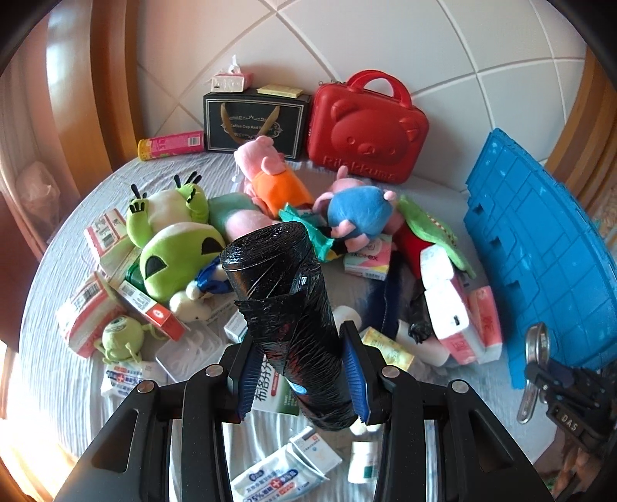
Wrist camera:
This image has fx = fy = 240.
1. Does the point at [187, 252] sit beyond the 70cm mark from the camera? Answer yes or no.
No.
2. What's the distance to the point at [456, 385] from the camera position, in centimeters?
Approx. 6.2cm.
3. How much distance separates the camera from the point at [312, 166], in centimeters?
Approx. 61.9cm.
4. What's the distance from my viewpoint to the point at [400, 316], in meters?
Approx. 0.369m.
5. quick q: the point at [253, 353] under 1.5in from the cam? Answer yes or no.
No.
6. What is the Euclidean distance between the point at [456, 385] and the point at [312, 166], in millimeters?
Approx. 638mm.
